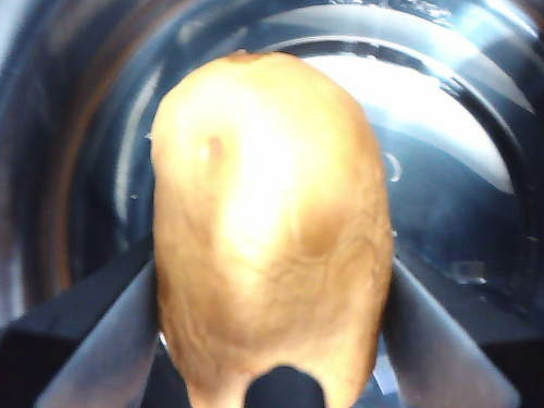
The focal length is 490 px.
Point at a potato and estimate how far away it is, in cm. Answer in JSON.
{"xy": [270, 234], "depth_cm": 7.8}
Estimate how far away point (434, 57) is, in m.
0.17
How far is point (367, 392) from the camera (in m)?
0.11
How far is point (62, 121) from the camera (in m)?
0.14
